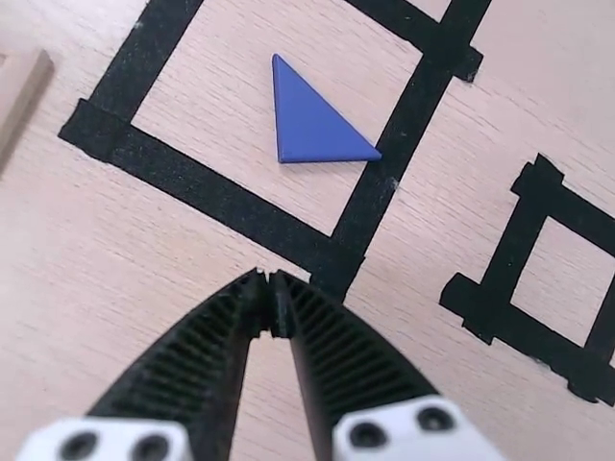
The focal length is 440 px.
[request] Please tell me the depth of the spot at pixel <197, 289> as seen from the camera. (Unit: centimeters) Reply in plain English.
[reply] Somewhere near 18.7 centimetres.
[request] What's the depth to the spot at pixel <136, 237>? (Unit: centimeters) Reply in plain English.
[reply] Estimated at 18.3 centimetres.
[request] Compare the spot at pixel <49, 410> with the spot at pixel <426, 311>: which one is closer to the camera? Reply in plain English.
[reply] Going with the spot at pixel <49, 410>.
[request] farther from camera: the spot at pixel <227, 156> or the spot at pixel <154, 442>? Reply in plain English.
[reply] Farther: the spot at pixel <227, 156>
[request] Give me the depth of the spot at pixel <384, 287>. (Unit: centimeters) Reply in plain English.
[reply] The depth is 20.5 centimetres.
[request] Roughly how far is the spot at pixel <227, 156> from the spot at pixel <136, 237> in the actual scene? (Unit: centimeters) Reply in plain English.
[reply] That's roughly 5.2 centimetres.
